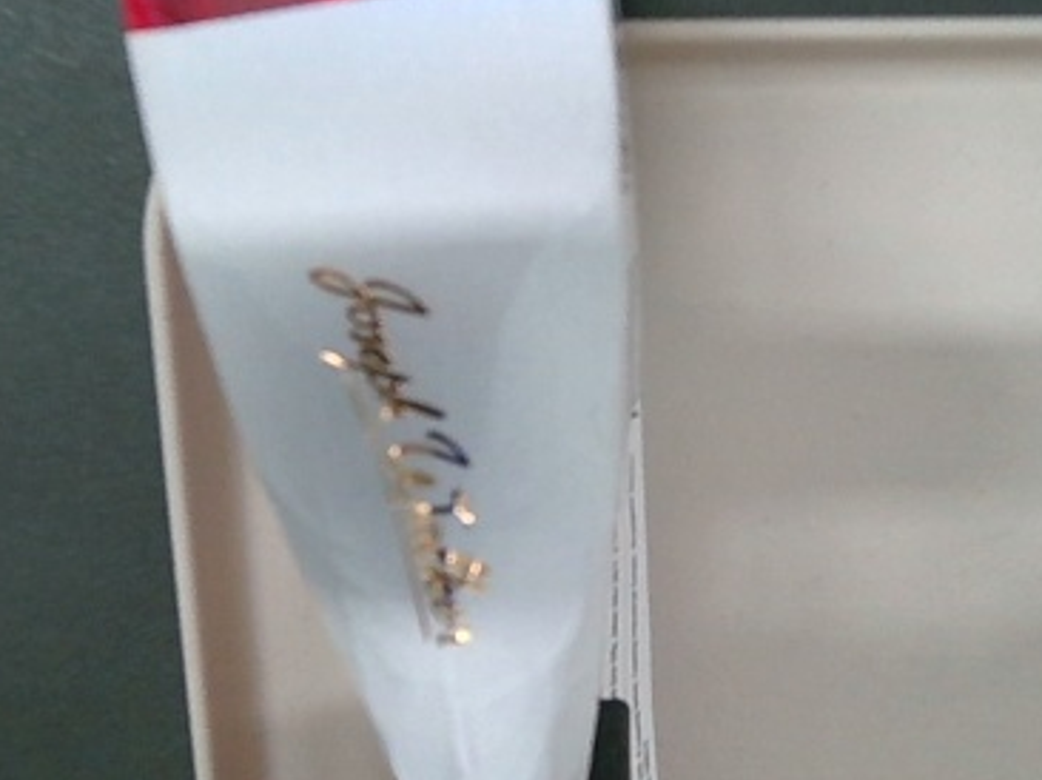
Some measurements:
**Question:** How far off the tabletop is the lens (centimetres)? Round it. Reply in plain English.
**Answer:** It's 19 cm up.

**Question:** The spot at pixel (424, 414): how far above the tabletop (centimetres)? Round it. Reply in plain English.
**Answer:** Its height is 10 cm.

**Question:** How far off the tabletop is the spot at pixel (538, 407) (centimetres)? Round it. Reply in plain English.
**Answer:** It's 10 cm up.

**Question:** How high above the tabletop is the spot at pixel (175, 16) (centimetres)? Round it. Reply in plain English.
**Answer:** It's 10 cm up.

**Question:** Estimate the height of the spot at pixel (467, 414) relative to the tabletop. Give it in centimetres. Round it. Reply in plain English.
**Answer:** Its height is 10 cm.

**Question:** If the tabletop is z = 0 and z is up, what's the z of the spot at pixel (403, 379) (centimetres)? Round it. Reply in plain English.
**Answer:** Its height is 10 cm.

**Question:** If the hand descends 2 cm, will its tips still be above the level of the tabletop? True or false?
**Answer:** true

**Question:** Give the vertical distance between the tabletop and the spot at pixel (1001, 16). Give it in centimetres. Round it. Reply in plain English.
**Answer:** It's 0 cm up.

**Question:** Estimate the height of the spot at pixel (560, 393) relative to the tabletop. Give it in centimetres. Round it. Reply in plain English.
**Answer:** It's 10 cm up.

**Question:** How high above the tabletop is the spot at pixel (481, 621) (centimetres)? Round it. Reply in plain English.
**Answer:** Its height is 10 cm.

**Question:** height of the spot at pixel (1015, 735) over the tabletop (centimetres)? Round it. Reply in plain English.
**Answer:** Its height is 0 cm.

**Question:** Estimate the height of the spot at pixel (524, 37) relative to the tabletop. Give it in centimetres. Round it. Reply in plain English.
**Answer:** Its height is 10 cm.

